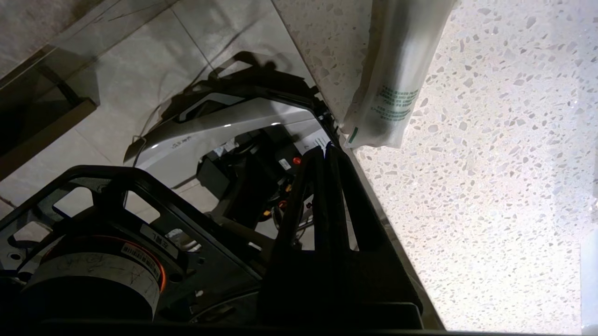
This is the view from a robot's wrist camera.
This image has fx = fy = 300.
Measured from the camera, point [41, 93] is 40.8 inches away.
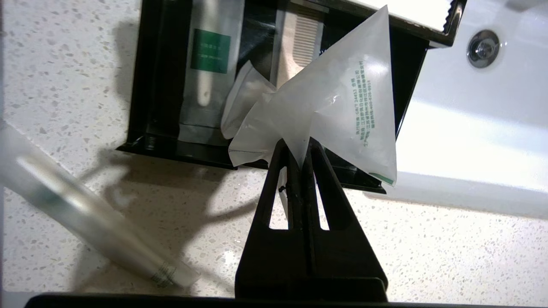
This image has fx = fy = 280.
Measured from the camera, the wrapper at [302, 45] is 9.0 inches away.
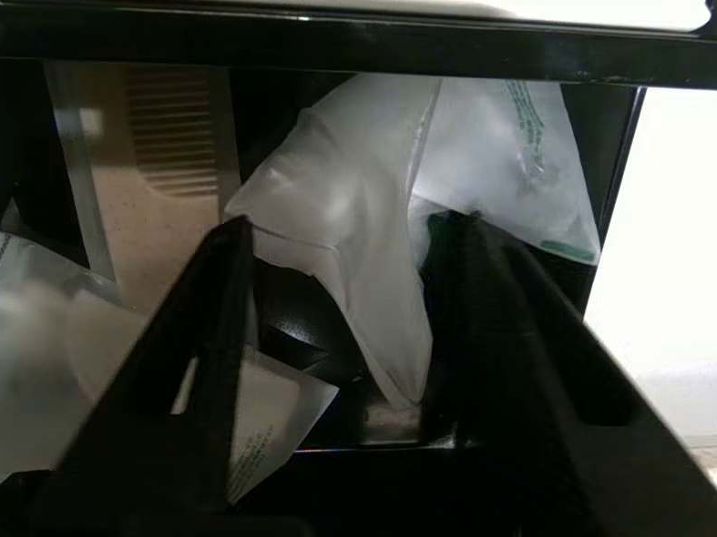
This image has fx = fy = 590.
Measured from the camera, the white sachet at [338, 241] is 5.4 inches away.
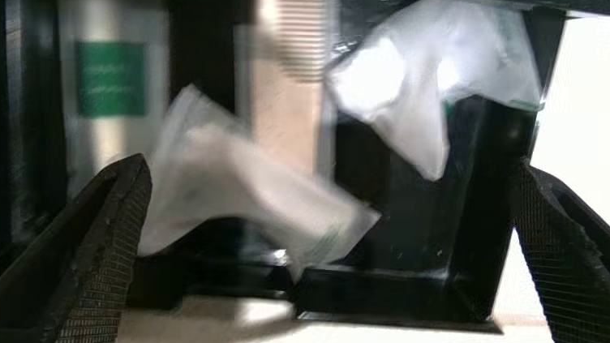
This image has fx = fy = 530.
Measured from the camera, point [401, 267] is 9.2 inches away.
